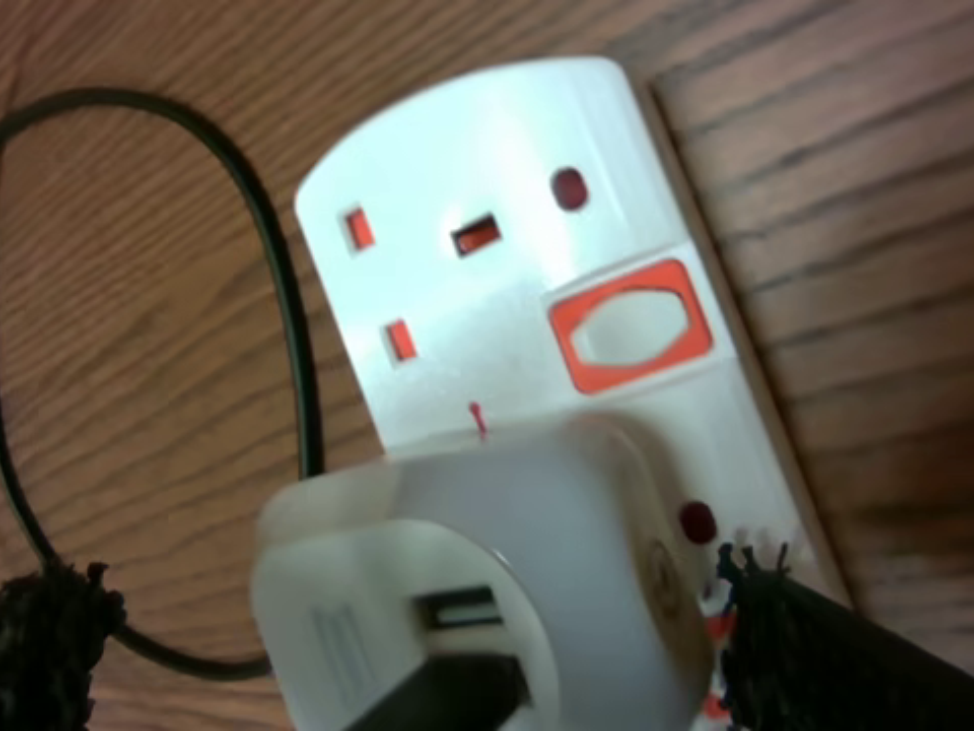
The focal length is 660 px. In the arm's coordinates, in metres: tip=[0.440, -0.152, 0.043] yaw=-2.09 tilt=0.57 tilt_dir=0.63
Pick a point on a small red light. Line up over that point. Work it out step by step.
Small red light: pixel (571, 191)
Where the gripper would land: (421, 604)
Error right in the picture ≈ 0.010 m
Error up in the picture ≈ 0.059 m
Picture right, in the arm's axes = (cos(yaw), sin(yaw)) = (cos(-2.09), sin(-2.09)) = (-0.496, -0.868)
Picture up, in the arm's axes = (-sin(yaw), cos(yaw)) = (0.868, -0.496)
Move = error right · picture right + error up · picture up = 0.010 · (-0.496, -0.868) + 0.059 · (0.868, -0.496) = (0.046, -0.038) m
Target = tip + move = (0.440, -0.152) + (0.046, -0.038) = (0.486, -0.190) m
Distance to move = √(0.046² + (-0.038)²) = 0.060 m
Lined up before the move (within 0.02 m)? 0.060 ≥ 0.02, so no
